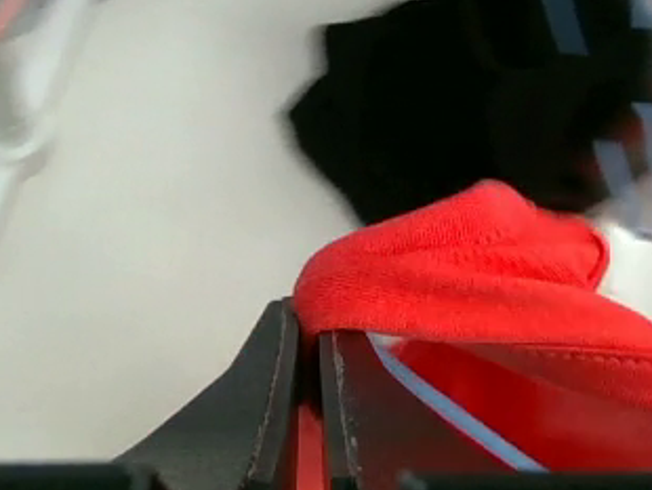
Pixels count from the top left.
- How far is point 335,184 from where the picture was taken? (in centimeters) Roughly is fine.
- It's roughly 68 centimetres from the lens.
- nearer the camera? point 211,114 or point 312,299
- It's point 312,299.
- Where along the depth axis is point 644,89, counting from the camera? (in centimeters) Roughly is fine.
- Its depth is about 40 centimetres.
